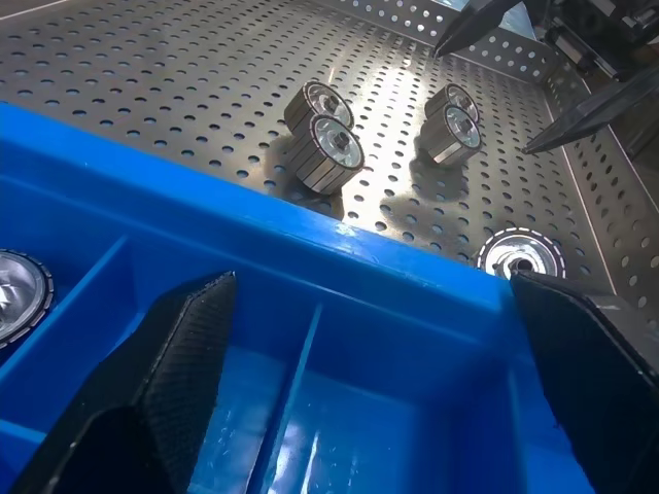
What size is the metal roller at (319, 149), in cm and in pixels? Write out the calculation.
Real size ≈ 3.4 cm
Opposite edges: (303, 133), (349, 179)
Size in the image = sqrt((349 - 303)^2 + (179 - 133)^2) = 65 px
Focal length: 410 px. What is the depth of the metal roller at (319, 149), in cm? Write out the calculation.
Distance = focal length * real size / size in the image = 410 * 3.4 / 65 = 21.4 cm
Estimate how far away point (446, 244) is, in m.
0.22
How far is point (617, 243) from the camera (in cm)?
26.0
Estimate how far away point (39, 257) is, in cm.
12.0
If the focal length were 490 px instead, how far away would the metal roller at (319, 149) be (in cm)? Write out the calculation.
Distance = focal length * real size / size in the image = 490 * 3.4 / 65 = 25.6 cm
